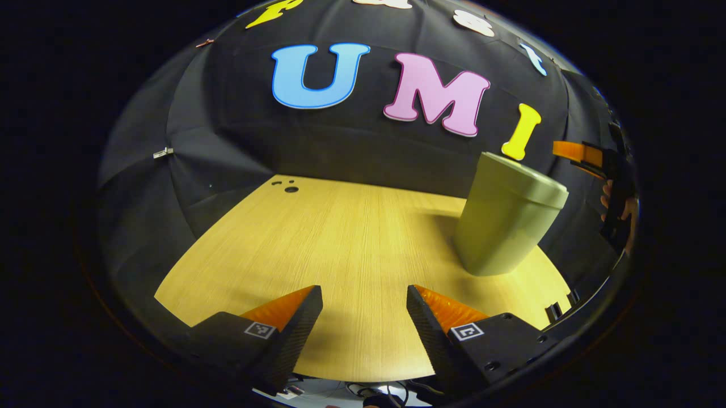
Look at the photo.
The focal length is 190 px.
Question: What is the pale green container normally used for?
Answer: Holding rubbish or other small items.

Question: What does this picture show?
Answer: A gripper's two jaws reach over a light wood table with a container on its right side, in front of a dark cloth backdrop decorated with colourful letters.

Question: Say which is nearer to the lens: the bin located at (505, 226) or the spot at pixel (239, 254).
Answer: The bin located at (505, 226).

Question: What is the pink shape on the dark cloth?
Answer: It is a capital letter M.

